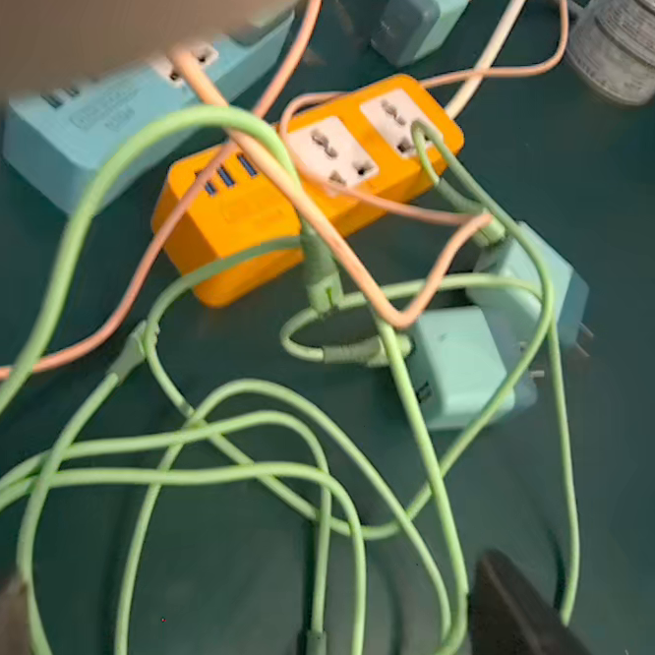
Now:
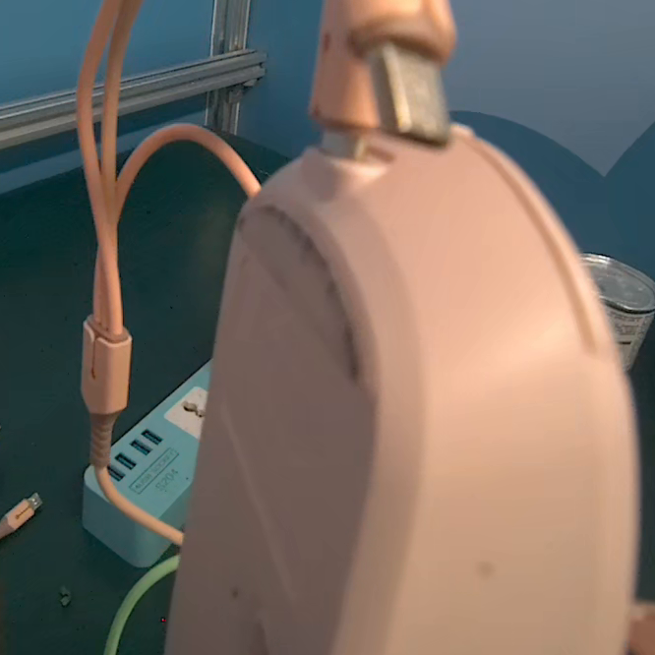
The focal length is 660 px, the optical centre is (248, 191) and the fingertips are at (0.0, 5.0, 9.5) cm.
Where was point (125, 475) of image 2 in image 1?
[65, 104]
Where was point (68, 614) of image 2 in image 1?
out of view
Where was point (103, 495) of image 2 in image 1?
[35, 124]
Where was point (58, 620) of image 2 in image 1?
out of view
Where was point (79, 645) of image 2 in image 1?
out of view
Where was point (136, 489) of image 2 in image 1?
[78, 124]
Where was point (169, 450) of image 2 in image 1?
[123, 86]
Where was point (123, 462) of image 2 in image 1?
[64, 90]
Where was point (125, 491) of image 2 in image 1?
[64, 123]
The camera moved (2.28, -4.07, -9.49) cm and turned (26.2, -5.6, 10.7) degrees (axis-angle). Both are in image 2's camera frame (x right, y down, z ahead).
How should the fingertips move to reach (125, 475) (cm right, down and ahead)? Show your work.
Match in image 1: (65, 104)
Lens distortion: small, but non-square pixels can throw off triangulation
Depth ≈ 33.5 cm
Right of the camera ≈ -6.2 cm
Down from the camera ≈ 13.4 cm
Offset = (right, down, depth) - fingertips = (-6.2, 13.4, 33.5) - (0.0, 5.0, 9.5) = (-6.2, 8.4, 24.0) cm
Between the fingers? no
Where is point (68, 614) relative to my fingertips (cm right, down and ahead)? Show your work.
Match in image 1: out of view, so can't triangulate
Depth ≈ 30.3 cm
Right of the camera ≈ -8.3 cm
Down from the camera ≈ 18.1 cm
Offset = (right, down, depth) - fingertips = (-8.3, 18.1, 30.3) - (0.0, 5.0, 9.5) = (-8.3, 13.1, 20.8) cm
Between the fingers? no
